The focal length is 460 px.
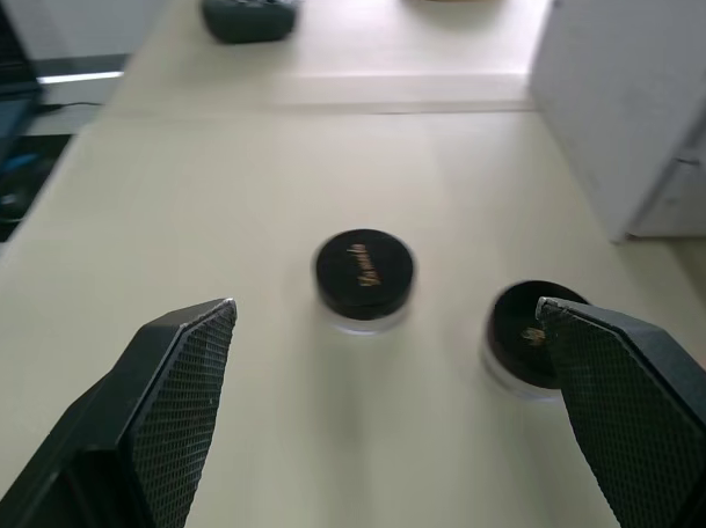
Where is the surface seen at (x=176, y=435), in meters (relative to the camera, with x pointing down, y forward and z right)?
(0.026, 0.067, -0.026)

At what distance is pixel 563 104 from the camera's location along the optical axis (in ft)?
1.080

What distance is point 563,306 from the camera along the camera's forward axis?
0.093 m

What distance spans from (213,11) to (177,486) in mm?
466

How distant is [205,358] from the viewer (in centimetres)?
8.1

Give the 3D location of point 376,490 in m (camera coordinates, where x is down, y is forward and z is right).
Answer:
(0.089, 0.179, 0.009)

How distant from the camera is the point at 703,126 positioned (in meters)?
0.210

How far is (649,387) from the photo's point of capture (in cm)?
6.5

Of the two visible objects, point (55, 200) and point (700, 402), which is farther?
point (55, 200)

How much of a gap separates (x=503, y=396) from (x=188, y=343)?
16.8cm

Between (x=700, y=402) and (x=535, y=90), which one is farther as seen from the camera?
(x=535, y=90)

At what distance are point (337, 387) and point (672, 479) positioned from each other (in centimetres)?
16.1

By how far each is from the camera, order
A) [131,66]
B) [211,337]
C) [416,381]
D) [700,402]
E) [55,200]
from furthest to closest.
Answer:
[131,66] → [55,200] → [416,381] → [211,337] → [700,402]

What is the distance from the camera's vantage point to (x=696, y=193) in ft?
0.759

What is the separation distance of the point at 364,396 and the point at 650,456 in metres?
0.152

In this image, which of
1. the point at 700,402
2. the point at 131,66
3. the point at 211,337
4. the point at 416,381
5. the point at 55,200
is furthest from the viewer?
the point at 131,66

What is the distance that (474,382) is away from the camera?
212 mm

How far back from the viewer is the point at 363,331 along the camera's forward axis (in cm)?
23.2

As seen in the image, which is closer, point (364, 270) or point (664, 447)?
point (664, 447)

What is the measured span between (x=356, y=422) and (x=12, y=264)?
23.0cm

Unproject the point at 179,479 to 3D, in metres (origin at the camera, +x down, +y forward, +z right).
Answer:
(0.033, 0.068, -0.026)

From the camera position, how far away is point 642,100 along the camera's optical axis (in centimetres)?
24.0

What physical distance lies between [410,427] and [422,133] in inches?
9.07
